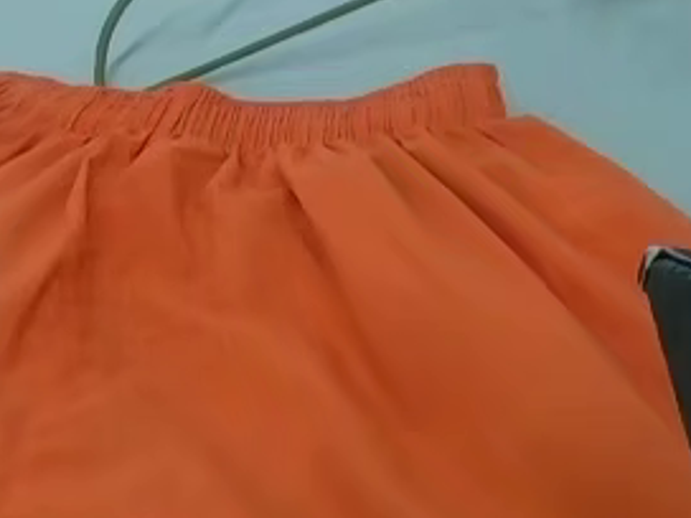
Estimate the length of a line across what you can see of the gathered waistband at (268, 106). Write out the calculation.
Actual size ≈ 17.7 cm
Opposite edges: (35, 112), (502, 102)
Size in pixels = √((502 − 35)² + (112 − 102)²) = 467 px
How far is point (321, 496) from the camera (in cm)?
24.2
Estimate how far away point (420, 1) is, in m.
0.417
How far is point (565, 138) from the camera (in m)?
0.317
